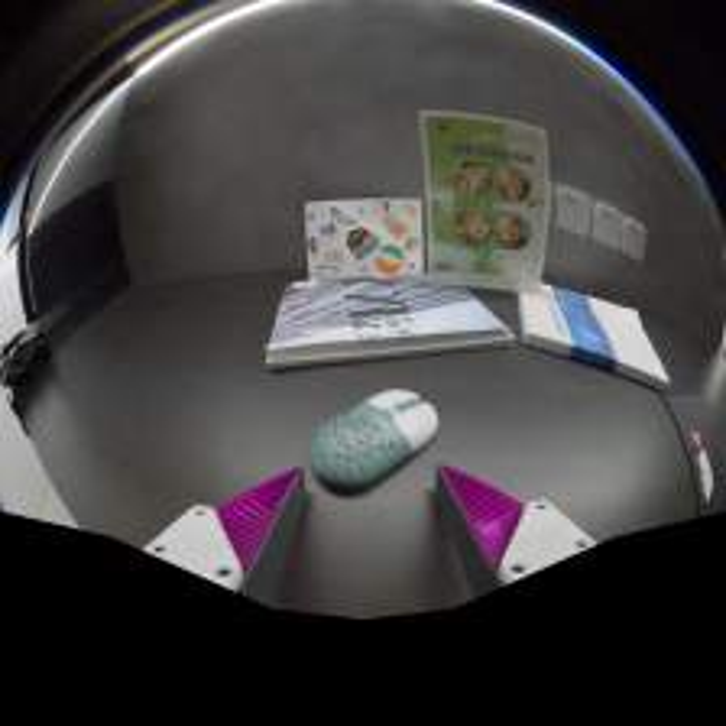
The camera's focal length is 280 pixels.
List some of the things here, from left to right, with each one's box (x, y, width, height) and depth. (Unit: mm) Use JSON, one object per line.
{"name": "white book", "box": [266, 279, 249, 90], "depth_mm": 365}
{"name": "white card with stickers", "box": [305, 198, 120, 81], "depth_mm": 474}
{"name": "green and white computer mouse", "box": [311, 389, 127, 104], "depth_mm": 199}
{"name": "green menu sign", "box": [421, 110, 127, 178], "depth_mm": 339}
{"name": "white wall socket", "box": [554, 185, 39, 52], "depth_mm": 378}

